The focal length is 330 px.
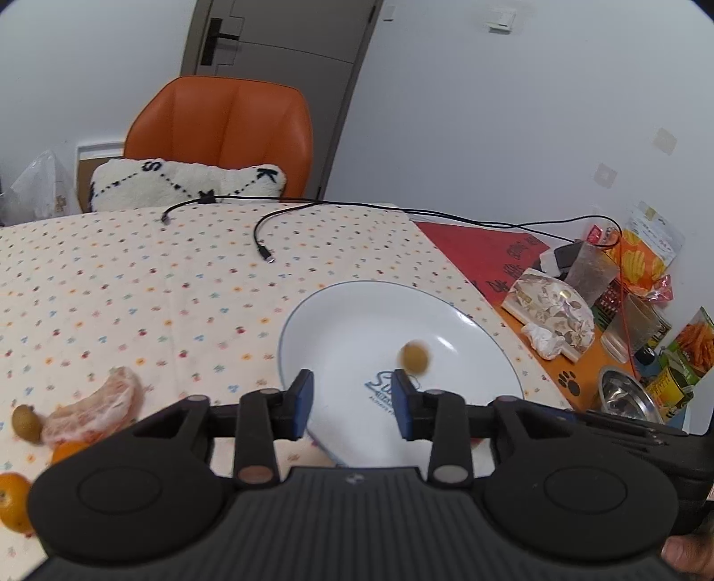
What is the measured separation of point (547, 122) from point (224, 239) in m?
0.873

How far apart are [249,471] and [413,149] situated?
131.2 centimetres

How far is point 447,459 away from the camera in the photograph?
0.066m

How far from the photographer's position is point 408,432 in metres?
0.104

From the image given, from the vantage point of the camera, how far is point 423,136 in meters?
1.132

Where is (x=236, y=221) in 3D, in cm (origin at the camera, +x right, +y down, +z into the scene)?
(-15.5, -10.2, 40.9)

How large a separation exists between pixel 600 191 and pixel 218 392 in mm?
882

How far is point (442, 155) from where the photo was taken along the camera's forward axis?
1071 millimetres

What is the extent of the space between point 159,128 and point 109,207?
0.225m

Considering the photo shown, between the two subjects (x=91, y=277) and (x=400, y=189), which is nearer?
(x=91, y=277)

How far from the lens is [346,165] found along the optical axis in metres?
1.618

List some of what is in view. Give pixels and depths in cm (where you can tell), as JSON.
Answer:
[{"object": "small round yellow-brown fruit", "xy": [415, 356], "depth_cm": 27.7}, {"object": "white plate", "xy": [357, 322], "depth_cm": 29.6}, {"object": "peeled citrus segment", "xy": [89, 414], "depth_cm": 14.9}, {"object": "dotted tablecloth", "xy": [134, 286], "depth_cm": 26.9}, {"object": "small brownish fruit", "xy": [26, 423]}, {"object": "orange chair", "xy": [223, 134], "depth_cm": 70.1}]

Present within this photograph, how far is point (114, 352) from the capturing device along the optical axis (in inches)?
8.25

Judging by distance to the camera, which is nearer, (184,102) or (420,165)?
(184,102)

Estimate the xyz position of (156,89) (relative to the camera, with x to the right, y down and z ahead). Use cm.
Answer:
(-87.9, -92.6, 105.8)

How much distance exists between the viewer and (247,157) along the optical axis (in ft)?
2.362

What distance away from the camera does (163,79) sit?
1046 mm

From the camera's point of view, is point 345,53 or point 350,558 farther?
point 345,53
